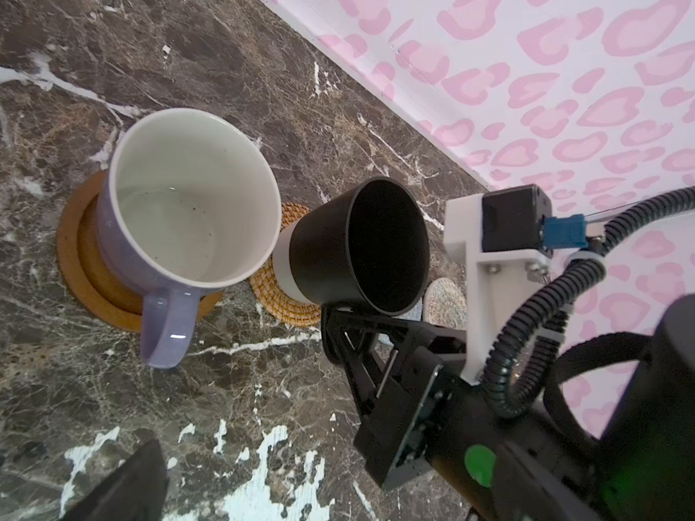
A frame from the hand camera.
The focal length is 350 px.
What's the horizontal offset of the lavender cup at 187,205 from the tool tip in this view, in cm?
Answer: left 9.8
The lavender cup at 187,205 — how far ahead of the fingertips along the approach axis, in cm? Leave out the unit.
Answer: 18.5
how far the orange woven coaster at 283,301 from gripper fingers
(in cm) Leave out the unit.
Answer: 20.9
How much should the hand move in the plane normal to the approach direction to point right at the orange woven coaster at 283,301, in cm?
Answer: left 3.4, down 7.3
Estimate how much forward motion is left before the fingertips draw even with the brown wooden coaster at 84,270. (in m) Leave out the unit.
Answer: 0.126
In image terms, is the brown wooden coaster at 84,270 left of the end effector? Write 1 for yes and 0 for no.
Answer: 1
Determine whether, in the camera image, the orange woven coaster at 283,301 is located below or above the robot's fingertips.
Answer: above
